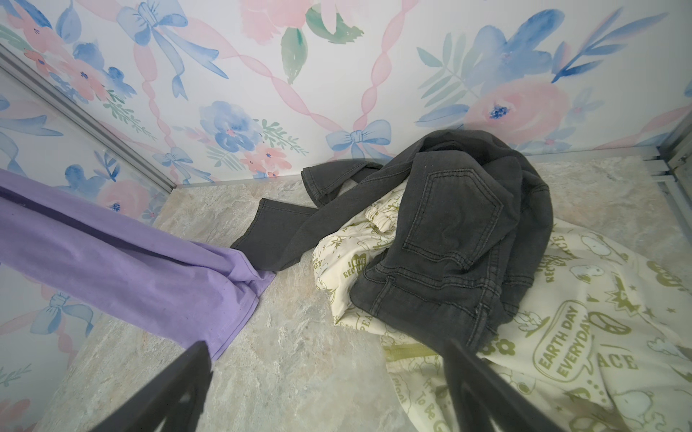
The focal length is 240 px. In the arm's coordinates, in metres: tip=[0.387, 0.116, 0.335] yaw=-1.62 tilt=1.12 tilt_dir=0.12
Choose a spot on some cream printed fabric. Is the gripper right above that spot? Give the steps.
Cream printed fabric: pixel (561, 337)
Going straight down, the gripper lands at: (398, 386)
Gap right in the picture ≈ 0.172 m
Gap up in the picture ≈ 0.033 m
Picture right, in the arm's axes = (cos(yaw), sin(yaw)) = (cos(-1.62), sin(-1.62)) = (-0.049, -0.999)
Picture up, in the arm's axes = (-sin(yaw), cos(yaw)) = (0.999, -0.049)
Move = gap right · picture right + gap up · picture up = 0.172 · (-0.049, -0.999) + 0.033 · (0.999, -0.049) = (0.025, -0.173) m
Target = tip + move = (0.387, 0.116) + (0.025, -0.173) = (0.412, -0.057) m
Length of the move = √(0.025² + (-0.173)²) = 0.175 m
Lined up (within 0.02 m)? 0.175 ≥ 0.02, so no
